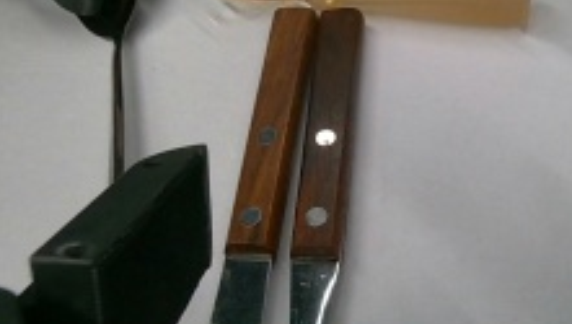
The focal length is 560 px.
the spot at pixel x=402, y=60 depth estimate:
19.1 cm
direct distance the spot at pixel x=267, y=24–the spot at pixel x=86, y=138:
7.6 cm
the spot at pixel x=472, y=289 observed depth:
13.8 cm
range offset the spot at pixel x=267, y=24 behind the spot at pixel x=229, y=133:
3.1 cm
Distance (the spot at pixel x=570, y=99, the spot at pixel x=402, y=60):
5.7 cm
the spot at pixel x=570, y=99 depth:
16.7 cm
